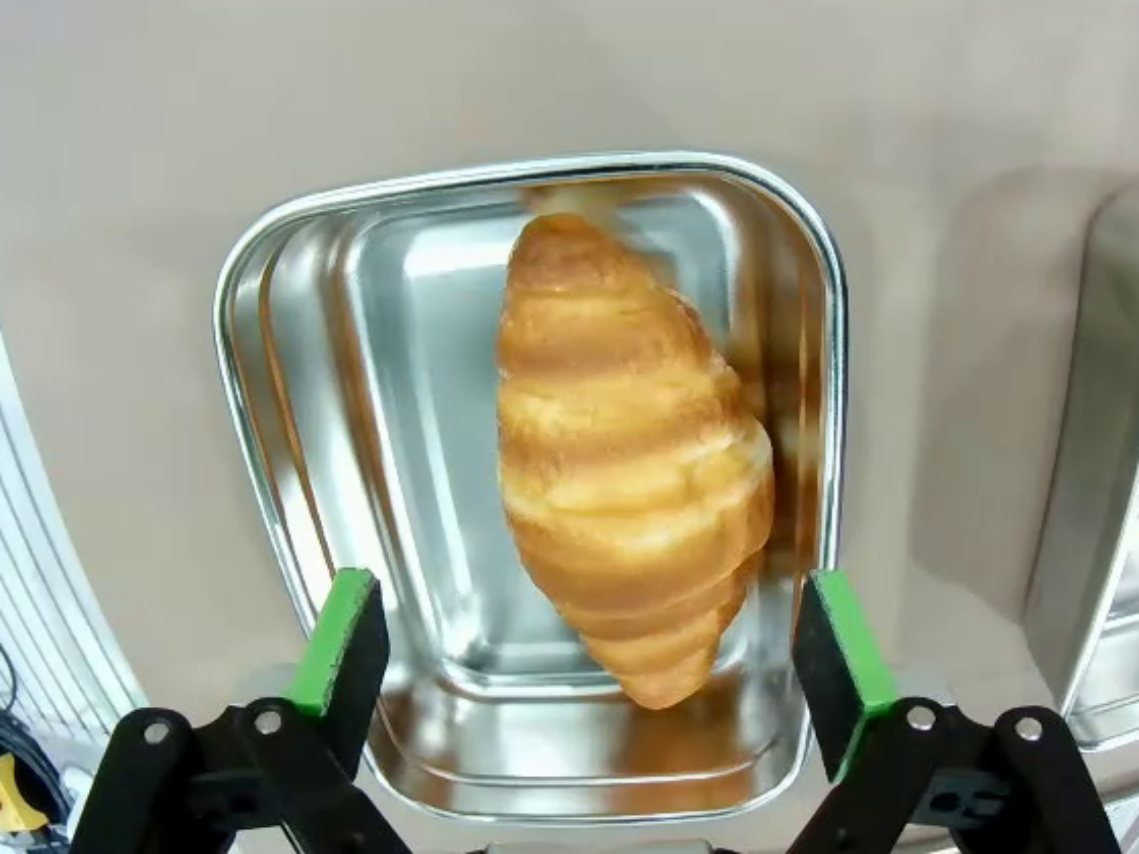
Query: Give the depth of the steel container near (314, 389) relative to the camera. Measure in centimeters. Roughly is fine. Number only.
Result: 18
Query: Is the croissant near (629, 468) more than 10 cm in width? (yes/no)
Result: no
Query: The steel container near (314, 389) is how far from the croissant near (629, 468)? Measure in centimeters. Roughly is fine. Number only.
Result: 8
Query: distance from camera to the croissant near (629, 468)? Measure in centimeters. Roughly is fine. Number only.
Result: 16
